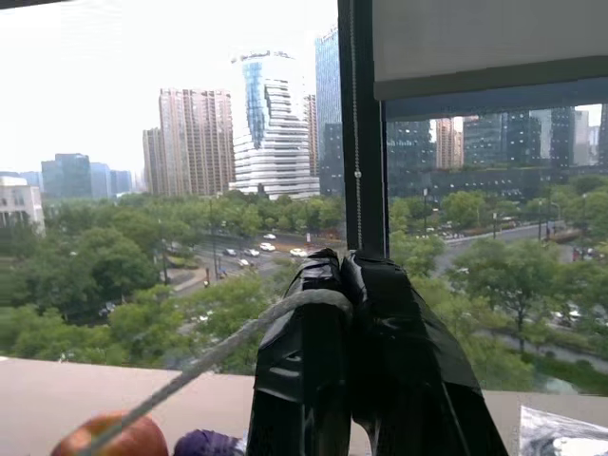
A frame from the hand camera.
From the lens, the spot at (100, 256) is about 953 millimetres away.
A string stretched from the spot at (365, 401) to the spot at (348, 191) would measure 537 millimetres.
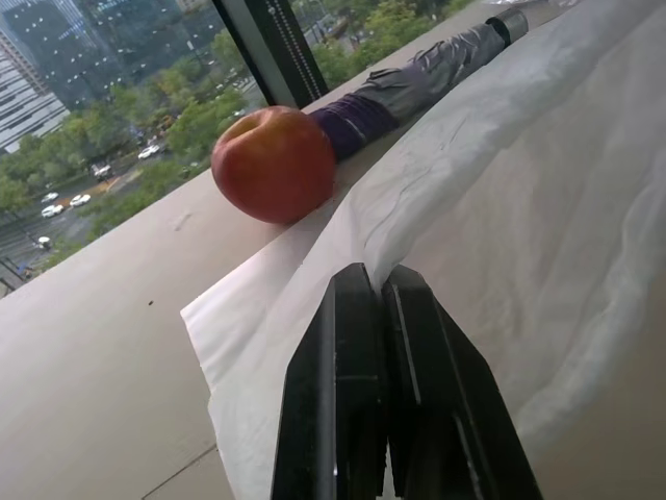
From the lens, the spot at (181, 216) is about 458 millimetres away.
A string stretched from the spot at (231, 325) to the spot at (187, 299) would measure 72 millimetres.
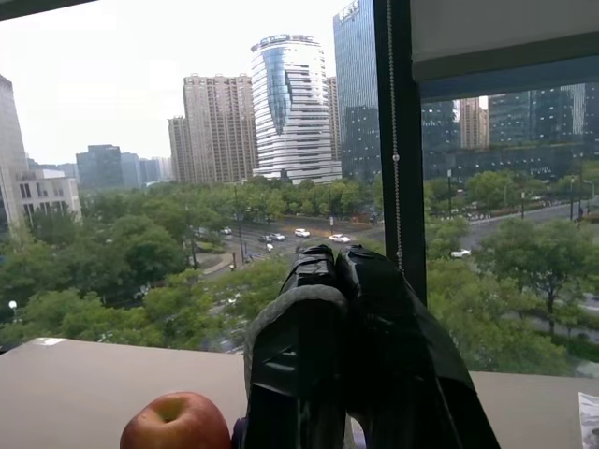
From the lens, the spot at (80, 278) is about 1003 millimetres away.
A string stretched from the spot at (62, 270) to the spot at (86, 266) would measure 82 millimetres.
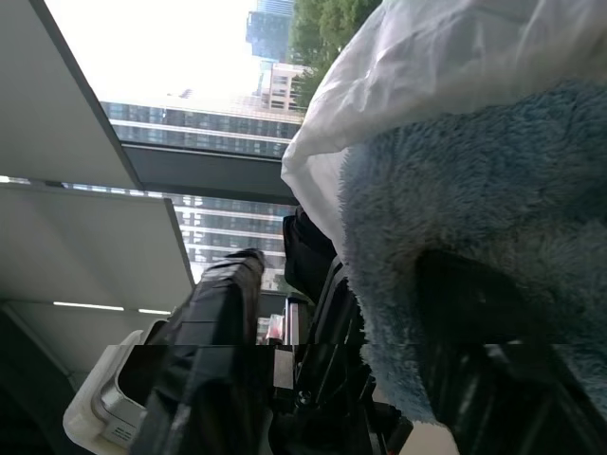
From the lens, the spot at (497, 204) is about 85 millimetres away.
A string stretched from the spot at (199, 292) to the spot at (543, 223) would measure 78 millimetres.
